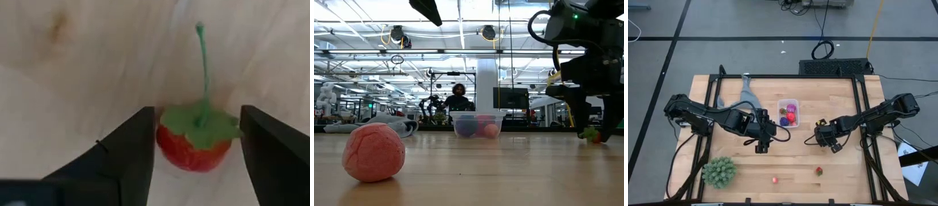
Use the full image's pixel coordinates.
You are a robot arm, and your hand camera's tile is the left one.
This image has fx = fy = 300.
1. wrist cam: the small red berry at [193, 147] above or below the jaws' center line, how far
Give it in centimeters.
Down by 0.7 cm
